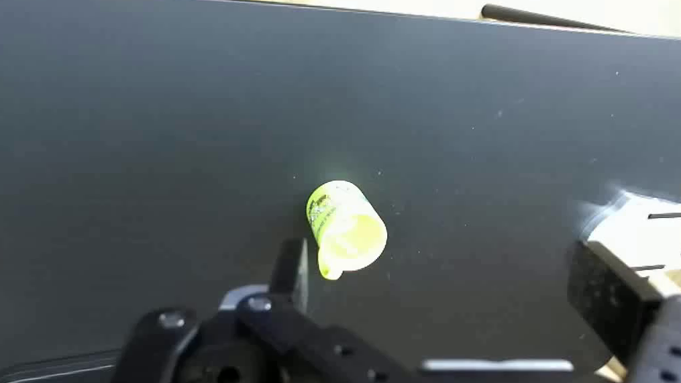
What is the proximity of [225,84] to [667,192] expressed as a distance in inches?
31.01

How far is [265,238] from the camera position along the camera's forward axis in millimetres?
693

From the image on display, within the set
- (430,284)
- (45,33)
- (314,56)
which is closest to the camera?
(45,33)

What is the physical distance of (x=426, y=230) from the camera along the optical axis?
0.764 m

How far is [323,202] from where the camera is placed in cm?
64.3

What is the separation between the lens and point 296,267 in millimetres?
135

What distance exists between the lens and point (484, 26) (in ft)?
2.113

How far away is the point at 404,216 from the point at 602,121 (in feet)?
1.130

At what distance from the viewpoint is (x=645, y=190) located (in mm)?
857

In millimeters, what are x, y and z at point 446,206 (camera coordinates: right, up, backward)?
(163, -23, -754)

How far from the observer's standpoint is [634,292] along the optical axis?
0.124m

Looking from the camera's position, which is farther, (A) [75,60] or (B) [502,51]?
(B) [502,51]

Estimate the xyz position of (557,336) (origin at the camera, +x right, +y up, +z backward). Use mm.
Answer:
(438, -293, -979)

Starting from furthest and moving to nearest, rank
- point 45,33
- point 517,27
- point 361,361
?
1. point 517,27
2. point 45,33
3. point 361,361

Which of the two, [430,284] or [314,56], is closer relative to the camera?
[314,56]

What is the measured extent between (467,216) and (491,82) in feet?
0.702

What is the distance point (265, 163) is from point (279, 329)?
1.802 ft

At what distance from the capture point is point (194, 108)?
1.935 feet

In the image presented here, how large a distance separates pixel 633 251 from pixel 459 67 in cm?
54.7

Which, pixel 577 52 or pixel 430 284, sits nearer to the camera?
pixel 577 52

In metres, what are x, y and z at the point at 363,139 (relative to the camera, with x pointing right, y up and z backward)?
(0.032, 0.070, -0.666)

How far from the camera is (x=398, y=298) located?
0.812 metres

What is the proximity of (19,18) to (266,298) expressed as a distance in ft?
1.744
